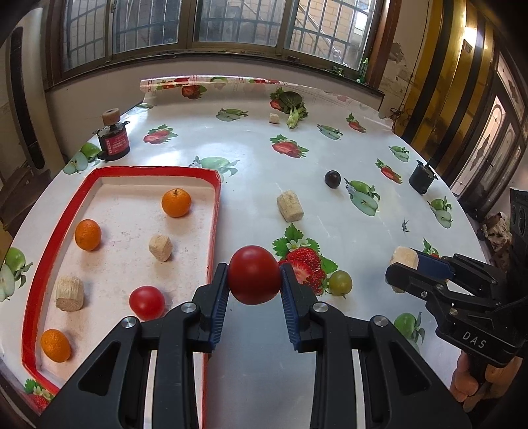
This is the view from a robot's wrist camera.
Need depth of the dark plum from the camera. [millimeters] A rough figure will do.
About 308 mm.
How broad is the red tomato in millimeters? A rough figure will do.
About 30 mm.
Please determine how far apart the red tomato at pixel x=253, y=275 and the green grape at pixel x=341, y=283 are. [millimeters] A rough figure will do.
About 128 mm.
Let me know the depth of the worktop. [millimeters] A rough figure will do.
About 317 mm.
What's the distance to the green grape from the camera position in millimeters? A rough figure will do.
About 187 mm.
